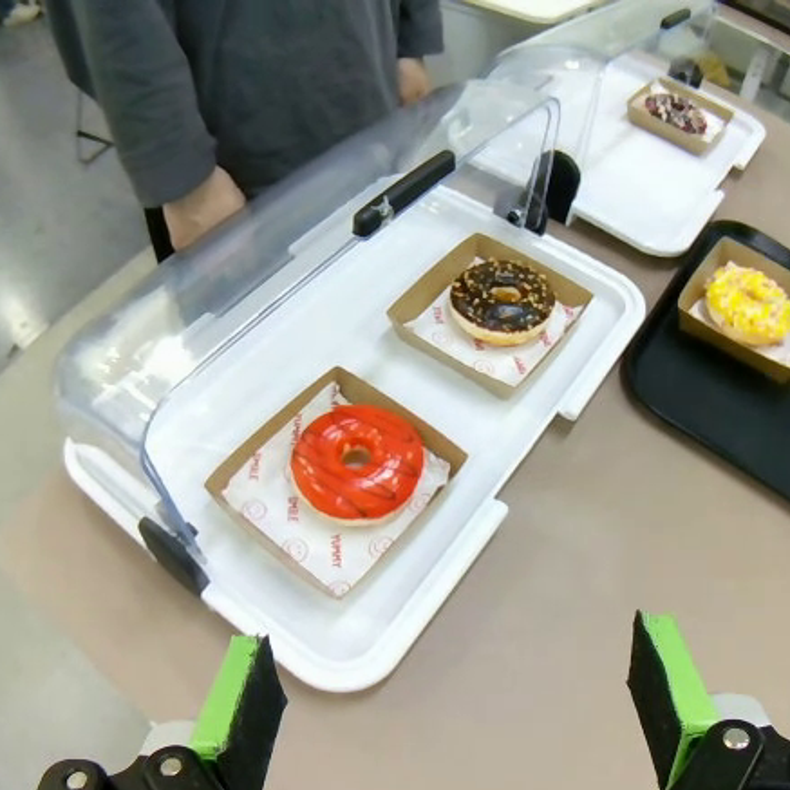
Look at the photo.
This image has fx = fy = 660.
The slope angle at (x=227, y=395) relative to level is 1 deg.
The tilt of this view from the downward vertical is 36 deg.
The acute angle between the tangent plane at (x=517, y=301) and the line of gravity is 88 deg.
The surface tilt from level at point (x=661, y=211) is 3 deg.
